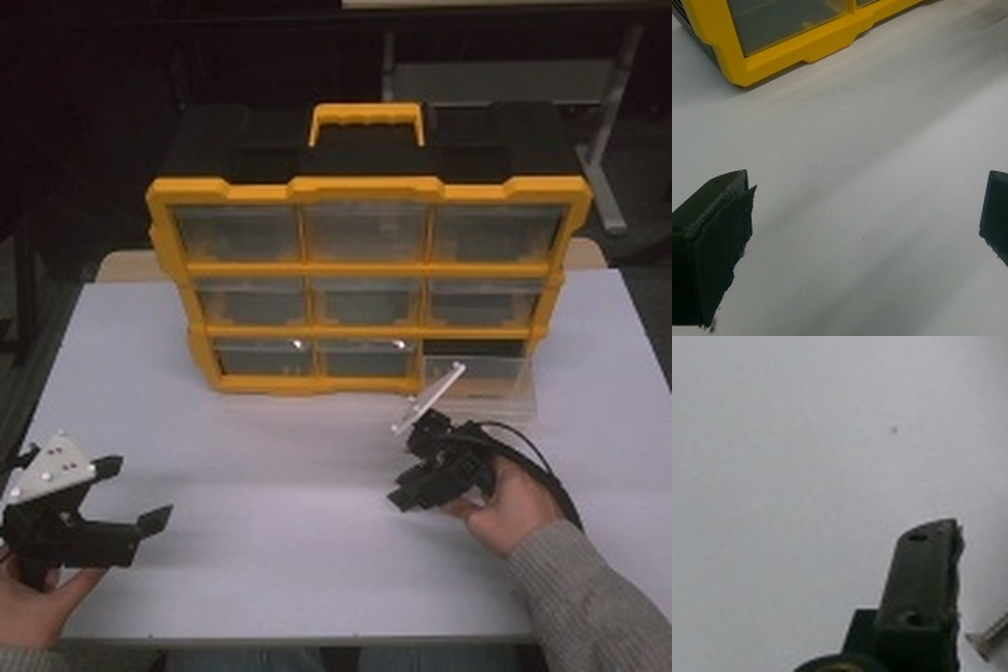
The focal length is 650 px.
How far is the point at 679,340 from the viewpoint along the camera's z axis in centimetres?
16.2

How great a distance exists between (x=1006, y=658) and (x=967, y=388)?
5.5 centimetres

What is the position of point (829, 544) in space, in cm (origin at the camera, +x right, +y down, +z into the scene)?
(-0.2, 0.8, 13.6)

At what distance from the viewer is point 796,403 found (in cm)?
14.6

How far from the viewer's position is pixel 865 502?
13.5 centimetres

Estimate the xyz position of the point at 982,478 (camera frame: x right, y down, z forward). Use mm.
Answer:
(29, -5, 128)

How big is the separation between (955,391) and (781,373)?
0.131ft

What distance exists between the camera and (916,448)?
0.440 feet

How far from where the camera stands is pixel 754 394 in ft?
0.495

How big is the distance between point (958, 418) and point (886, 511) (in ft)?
0.079

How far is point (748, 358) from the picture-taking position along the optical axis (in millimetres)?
154

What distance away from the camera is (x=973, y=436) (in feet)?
0.427

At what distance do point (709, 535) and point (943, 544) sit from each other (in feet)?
0.225

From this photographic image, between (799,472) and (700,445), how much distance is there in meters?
0.025

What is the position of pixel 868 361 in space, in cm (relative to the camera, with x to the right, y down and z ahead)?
(0.7, -3.1, 14.3)

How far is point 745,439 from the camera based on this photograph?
14.9 cm

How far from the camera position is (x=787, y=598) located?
136 millimetres
